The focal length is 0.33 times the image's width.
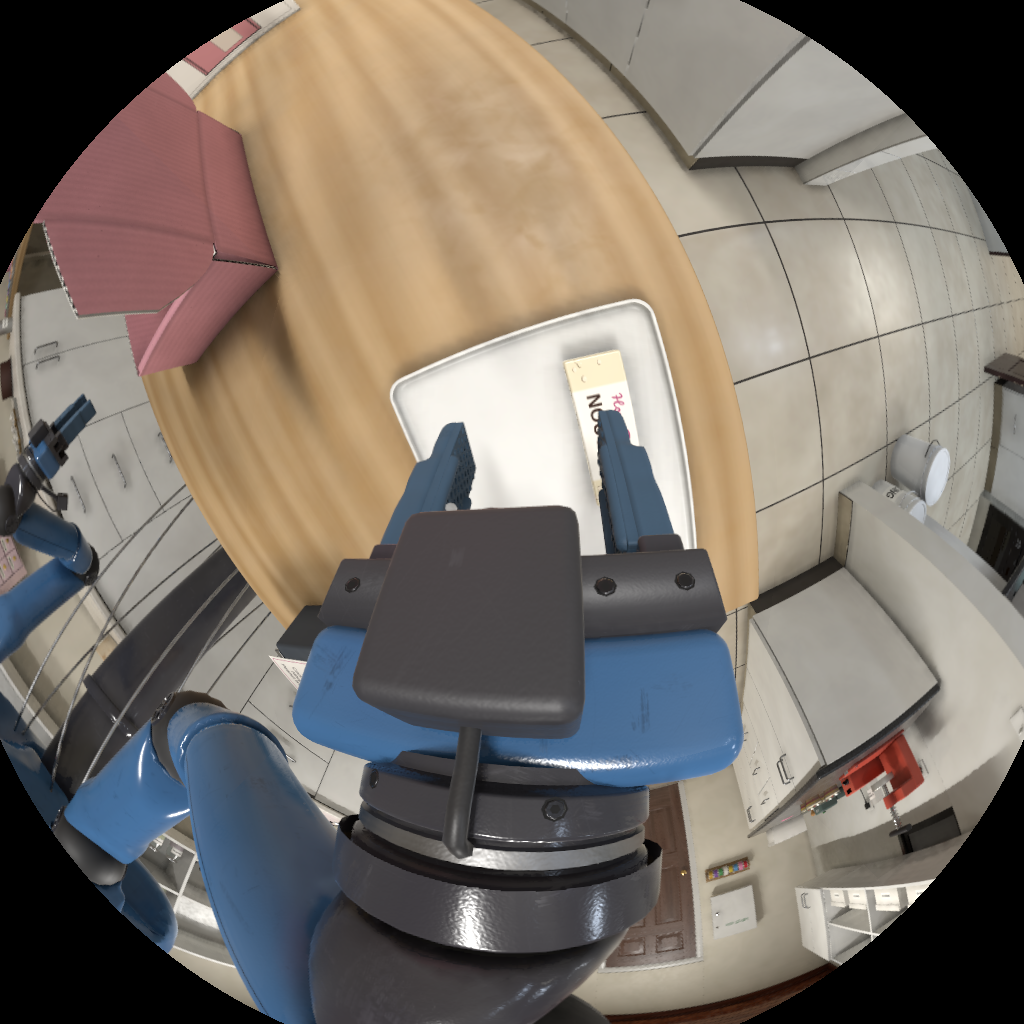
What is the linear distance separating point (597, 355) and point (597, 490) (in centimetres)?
9.7

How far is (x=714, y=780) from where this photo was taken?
7.012 ft

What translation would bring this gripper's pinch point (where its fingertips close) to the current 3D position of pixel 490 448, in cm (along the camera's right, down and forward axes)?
(-2.6, -1.4, 9.6)

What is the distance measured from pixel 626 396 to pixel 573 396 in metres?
0.037

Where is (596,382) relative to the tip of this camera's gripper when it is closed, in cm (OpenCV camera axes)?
(4.7, -5.3, 5.5)

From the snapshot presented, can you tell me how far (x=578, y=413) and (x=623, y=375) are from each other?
4.1cm

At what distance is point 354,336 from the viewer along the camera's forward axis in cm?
22.1

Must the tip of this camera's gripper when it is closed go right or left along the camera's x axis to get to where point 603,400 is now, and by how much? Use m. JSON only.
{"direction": "right", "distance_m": 0.052}

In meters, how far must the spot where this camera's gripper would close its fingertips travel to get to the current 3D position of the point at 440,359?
0.124

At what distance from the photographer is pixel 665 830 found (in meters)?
1.946

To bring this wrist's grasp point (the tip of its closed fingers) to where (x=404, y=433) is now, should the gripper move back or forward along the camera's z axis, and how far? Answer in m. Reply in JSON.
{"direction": "forward", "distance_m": 0.089}

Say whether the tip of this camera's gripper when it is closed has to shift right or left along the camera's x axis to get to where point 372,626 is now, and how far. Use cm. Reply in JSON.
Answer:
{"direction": "left", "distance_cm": 3.0}

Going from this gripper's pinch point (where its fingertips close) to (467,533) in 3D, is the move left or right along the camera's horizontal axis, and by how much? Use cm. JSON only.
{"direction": "left", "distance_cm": 1.7}

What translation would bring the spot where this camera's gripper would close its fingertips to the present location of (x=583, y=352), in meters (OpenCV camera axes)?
(0.040, -0.077, 0.059)

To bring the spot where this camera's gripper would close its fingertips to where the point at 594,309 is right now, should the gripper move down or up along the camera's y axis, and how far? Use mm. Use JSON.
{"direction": "up", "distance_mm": 101}

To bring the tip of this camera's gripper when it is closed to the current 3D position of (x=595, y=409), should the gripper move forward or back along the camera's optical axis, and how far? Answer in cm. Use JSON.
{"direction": "forward", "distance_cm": 6.4}

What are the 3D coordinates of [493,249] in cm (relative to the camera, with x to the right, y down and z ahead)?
(-1.3, -18.4, 18.7)

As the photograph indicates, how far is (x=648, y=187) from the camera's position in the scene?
5.90 inches

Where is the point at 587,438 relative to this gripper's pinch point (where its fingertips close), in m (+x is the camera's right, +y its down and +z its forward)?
(0.043, -0.018, 0.073)

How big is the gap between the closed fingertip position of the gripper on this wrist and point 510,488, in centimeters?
11.1
